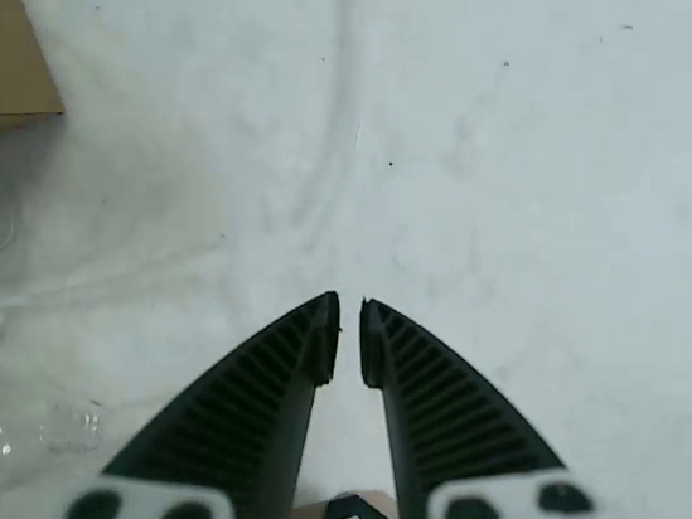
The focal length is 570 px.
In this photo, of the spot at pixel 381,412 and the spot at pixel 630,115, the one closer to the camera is the spot at pixel 630,115.
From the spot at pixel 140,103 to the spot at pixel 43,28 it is 1.6 inches.
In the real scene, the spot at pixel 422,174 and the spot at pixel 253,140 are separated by 2.4 inches, point to point.
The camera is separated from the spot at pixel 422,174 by 8.1 inches.
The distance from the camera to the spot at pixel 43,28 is 7.9 inches.
